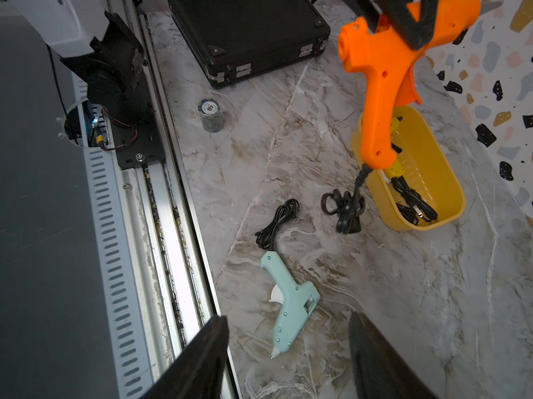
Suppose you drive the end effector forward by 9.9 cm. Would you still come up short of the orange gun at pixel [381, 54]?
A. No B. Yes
B. Yes
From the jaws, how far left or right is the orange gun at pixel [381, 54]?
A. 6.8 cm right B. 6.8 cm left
A. 6.8 cm right
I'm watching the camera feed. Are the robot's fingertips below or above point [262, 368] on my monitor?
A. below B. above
B. above
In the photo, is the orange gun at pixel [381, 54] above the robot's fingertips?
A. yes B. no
A. yes
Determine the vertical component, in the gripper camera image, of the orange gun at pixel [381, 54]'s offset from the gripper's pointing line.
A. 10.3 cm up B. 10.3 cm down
A. 10.3 cm up
